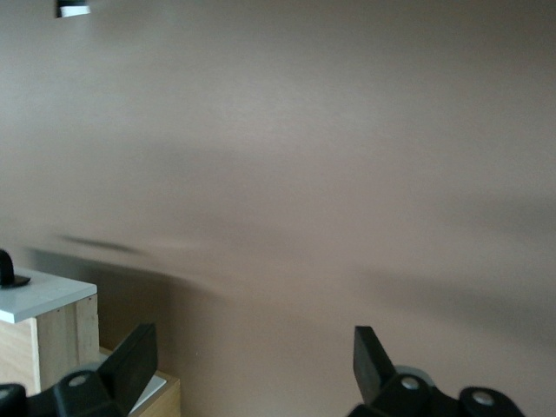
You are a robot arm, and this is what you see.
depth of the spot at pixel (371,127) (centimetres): 32.4
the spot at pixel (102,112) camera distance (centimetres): 46.2
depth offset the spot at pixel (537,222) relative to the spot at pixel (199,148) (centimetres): -12.5
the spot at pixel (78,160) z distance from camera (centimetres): 49.5
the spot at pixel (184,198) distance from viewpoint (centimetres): 42.6
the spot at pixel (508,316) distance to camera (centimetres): 30.1
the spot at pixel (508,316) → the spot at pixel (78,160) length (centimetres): 56.8
